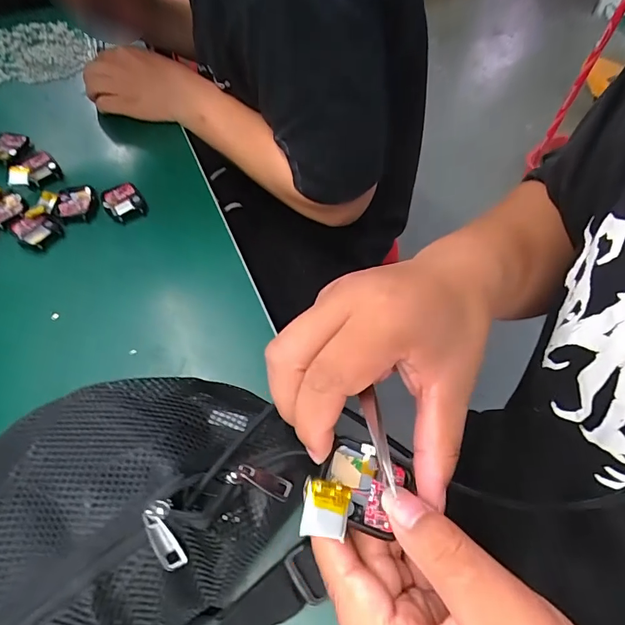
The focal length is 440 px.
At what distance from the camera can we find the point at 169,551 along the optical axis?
0.237 m

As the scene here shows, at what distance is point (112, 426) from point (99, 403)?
2.2 cm

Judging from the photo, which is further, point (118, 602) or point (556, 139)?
point (556, 139)

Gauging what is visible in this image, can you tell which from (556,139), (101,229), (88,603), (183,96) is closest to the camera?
(88,603)

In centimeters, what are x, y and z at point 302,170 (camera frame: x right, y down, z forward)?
(-1.1, -14.8, 45.5)

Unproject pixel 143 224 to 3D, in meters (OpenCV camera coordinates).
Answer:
(-0.176, -0.091, 0.454)

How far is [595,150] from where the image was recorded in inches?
11.58

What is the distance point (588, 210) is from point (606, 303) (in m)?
0.078

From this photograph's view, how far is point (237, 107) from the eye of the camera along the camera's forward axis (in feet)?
1.634

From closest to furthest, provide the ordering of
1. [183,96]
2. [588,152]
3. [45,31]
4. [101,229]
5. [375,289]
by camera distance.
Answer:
[375,289]
[588,152]
[101,229]
[183,96]
[45,31]

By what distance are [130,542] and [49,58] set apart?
667mm

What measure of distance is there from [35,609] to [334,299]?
8.49 inches

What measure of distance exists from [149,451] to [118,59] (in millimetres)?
476

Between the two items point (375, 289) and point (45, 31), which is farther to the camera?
point (45, 31)

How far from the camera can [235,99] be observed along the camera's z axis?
50.4cm

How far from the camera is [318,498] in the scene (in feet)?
0.600

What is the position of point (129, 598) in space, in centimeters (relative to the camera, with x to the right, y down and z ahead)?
(-9.7, 15.1, 23.2)

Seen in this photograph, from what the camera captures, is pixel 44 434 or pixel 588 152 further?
pixel 588 152

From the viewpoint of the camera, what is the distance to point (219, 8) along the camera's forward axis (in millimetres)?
397

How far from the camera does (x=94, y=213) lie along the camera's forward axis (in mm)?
457

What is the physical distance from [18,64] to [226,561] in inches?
27.54

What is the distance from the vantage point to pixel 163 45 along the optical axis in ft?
2.232

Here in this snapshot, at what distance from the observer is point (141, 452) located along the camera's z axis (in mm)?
246
